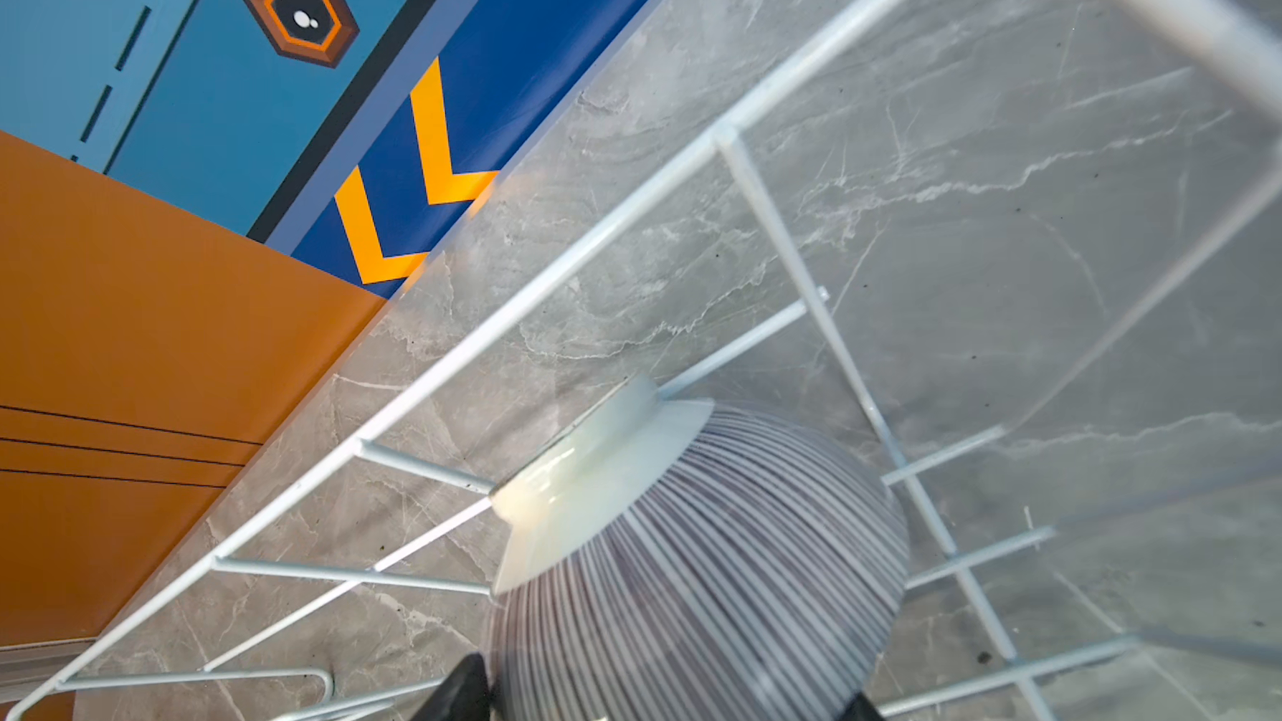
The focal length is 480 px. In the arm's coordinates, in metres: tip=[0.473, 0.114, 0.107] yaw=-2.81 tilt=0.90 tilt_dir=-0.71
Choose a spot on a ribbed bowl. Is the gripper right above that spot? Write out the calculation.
Ribbed bowl: pixel (704, 567)
Spot straight below the gripper: (640, 677)
Offset right in the image ≈ 0.019 m
Offset up in the image ≈ 0.020 m
Image right, in the arm's axes = (cos(yaw), sin(yaw)) = (cos(-2.81), sin(-2.81)) = (-0.946, -0.326)
Image up, in the arm's axes = (-sin(yaw), cos(yaw)) = (0.326, -0.946)
Move = offset right · image right + offset up · image up = 0.019 · (-0.946, -0.326) + 0.020 · (0.326, -0.946) = (-0.011, -0.025) m
New position = tip + move = (0.473, 0.114) + (-0.011, -0.025) = (0.462, 0.089) m
Distance to move = √((-0.011)² + (-0.025)²) = 0.027 m
Lined up (within 0.02 m)? 0.027 ≥ 0.02, so no
